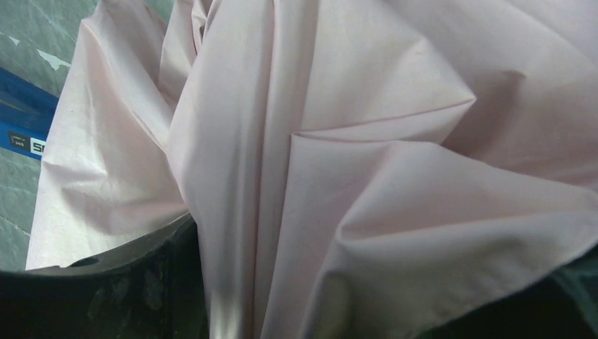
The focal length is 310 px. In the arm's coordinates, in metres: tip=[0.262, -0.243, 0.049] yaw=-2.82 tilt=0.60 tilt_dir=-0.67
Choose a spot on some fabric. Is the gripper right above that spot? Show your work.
Fabric: at (362, 132)
Going straight down, the gripper lands at: (285, 207)
Error right in the image: about 0.036 m
Error up in the image: about 0.045 m
Image right, in the arm's axes = (cos(yaw), sin(yaw)) = (cos(-2.82), sin(-2.82)) = (-0.949, -0.316)
Image up, in the arm's axes = (-sin(yaw), cos(yaw)) = (0.316, -0.949)
Move = error right * image right + error up * image up = 0.036 * (-0.949, -0.316) + 0.045 * (0.316, -0.949) = (-0.020, -0.054) m
Target = tip + move = (0.262, -0.243) + (-0.020, -0.054) = (0.242, -0.297) m
Length of the move = sqrt((-0.020)^2 + (-0.054)^2) = 0.058 m
Lined up (within 0.02 m)? 0.058 >= 0.02, so no
